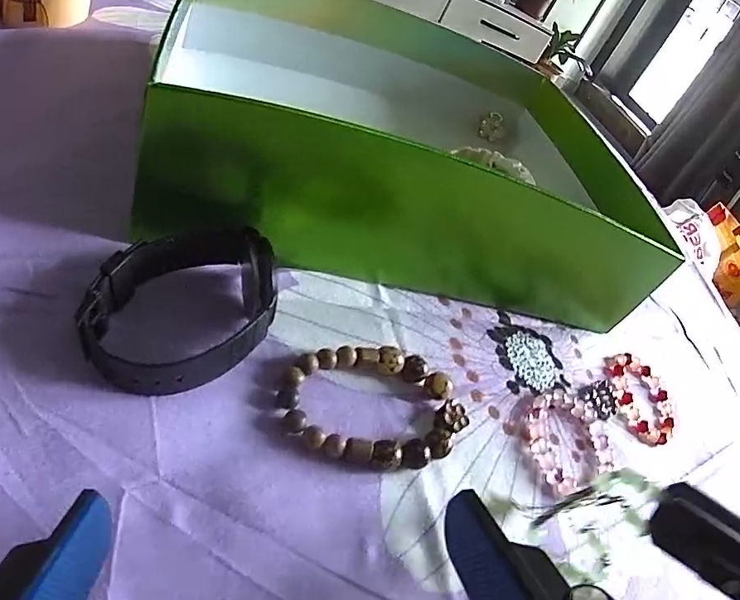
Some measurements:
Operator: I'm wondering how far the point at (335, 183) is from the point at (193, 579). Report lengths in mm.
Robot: 139
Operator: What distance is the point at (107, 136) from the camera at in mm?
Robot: 219
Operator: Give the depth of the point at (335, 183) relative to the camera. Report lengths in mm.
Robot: 180
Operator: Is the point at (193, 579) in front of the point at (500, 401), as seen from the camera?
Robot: Yes
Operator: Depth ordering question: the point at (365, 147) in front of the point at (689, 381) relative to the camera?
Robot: Yes
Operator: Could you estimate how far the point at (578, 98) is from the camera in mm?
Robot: 2738
